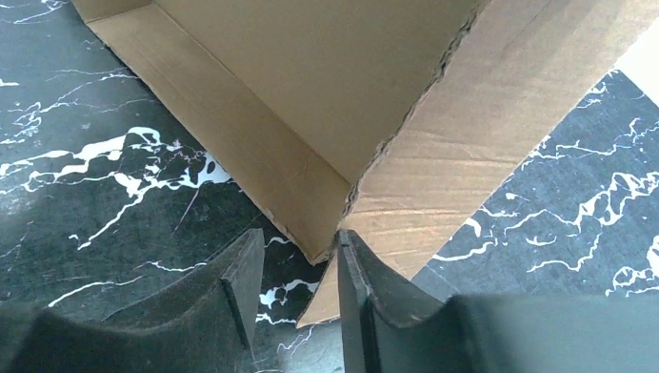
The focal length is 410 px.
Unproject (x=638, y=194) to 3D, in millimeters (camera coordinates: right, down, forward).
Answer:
(263, 7, 354)

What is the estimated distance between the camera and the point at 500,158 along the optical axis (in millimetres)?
150

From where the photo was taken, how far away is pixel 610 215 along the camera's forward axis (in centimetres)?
33.3

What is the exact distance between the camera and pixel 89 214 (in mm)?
231

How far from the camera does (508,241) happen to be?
29.2 cm

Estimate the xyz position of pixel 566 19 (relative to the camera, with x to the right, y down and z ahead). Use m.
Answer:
(0.059, -0.041, 0.103)

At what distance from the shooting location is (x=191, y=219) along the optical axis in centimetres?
24.5

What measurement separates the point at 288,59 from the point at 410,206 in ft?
0.442

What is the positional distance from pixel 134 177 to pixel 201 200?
43mm

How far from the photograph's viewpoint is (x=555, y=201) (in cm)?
32.6

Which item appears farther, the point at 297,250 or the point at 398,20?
the point at 297,250

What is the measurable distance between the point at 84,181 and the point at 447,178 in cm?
20.9

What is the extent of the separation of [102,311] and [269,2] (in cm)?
18.8

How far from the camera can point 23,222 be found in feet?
0.720

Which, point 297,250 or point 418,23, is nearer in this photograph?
point 418,23

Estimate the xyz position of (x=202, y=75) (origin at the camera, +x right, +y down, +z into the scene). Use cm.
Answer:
(-9.4, -8.2, 30.4)

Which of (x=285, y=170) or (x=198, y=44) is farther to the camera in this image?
(x=198, y=44)

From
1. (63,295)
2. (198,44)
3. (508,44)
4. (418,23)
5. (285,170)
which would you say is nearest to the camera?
(508,44)

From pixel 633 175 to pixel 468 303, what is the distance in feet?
1.365

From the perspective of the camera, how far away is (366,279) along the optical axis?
95 millimetres

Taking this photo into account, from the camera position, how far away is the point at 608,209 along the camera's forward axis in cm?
33.6

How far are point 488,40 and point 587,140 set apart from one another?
1.107 ft

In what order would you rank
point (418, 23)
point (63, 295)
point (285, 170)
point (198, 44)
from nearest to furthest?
point (418, 23), point (63, 295), point (285, 170), point (198, 44)
